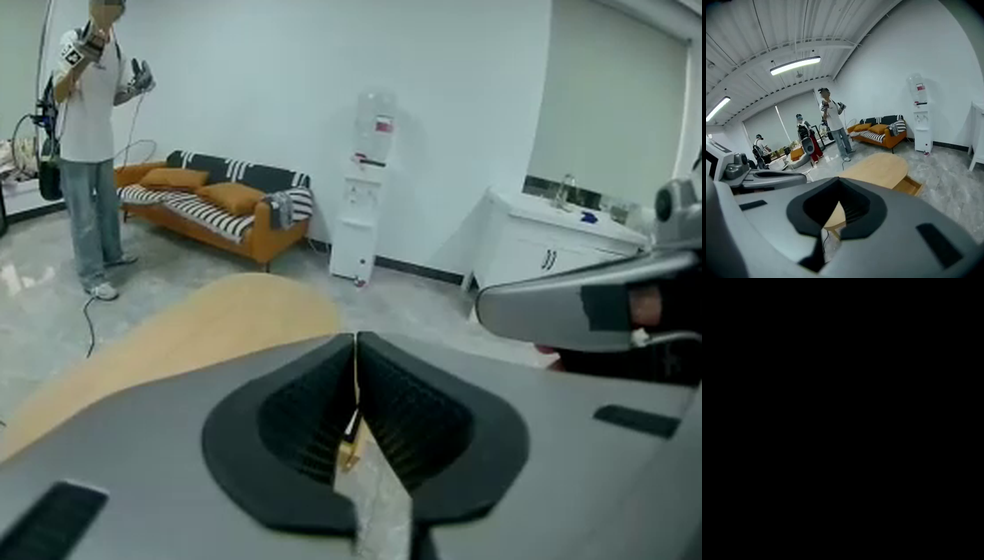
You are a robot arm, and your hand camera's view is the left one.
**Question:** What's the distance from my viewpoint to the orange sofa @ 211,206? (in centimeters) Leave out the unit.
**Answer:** 168.6

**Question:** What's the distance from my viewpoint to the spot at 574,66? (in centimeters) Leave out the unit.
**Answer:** 117.2

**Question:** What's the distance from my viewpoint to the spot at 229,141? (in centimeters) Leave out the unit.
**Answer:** 199.1

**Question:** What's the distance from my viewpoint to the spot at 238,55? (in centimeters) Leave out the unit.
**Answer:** 161.4

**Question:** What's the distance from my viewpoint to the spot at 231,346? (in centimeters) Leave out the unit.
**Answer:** 69.2

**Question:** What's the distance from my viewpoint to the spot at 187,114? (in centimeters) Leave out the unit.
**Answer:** 196.6

